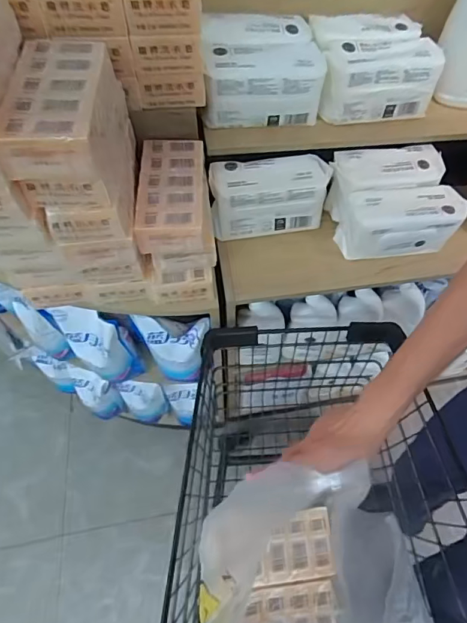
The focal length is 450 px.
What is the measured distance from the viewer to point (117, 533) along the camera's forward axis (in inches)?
47.40

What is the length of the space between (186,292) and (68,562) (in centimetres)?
86.2

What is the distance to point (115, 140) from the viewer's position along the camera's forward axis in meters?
0.529

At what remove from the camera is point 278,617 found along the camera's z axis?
62.9 centimetres

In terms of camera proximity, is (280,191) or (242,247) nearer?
(280,191)

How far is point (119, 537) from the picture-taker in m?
1.198

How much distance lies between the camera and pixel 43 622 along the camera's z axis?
1.134 meters

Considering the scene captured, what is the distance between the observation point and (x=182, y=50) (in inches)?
21.55

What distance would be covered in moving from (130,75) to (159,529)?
1058mm

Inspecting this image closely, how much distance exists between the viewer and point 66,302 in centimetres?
69.0

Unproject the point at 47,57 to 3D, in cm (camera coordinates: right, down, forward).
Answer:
(-20.0, -28.1, 49.6)

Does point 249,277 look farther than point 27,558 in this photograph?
No

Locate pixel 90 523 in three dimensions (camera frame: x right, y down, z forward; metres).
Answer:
(-0.344, 0.522, 1.217)

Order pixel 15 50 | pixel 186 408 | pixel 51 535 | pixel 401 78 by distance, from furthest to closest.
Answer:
pixel 51 535 → pixel 186 408 → pixel 401 78 → pixel 15 50

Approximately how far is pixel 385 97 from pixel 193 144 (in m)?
0.322

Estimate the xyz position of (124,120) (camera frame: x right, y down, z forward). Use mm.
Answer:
(-137, -250, 579)

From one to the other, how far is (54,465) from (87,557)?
0.255 m

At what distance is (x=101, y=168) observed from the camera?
18.60 inches

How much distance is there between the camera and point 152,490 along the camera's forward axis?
1.264 metres

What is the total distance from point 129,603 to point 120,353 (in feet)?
2.138

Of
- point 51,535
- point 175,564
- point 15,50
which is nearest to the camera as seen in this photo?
point 15,50

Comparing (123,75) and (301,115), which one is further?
(301,115)

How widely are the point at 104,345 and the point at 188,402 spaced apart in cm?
35.8
